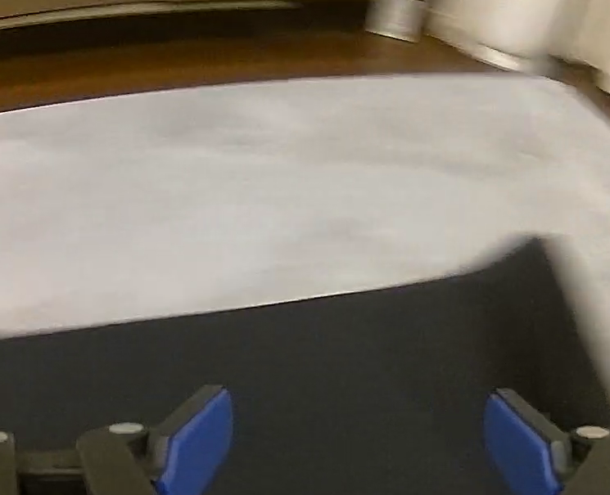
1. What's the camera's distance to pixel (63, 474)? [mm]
87 mm
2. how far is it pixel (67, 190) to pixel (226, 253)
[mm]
143 mm
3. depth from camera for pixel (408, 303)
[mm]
431 mm
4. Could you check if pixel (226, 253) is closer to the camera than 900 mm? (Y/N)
Y
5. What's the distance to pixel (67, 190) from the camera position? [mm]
458 mm
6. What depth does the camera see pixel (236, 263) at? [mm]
440 mm
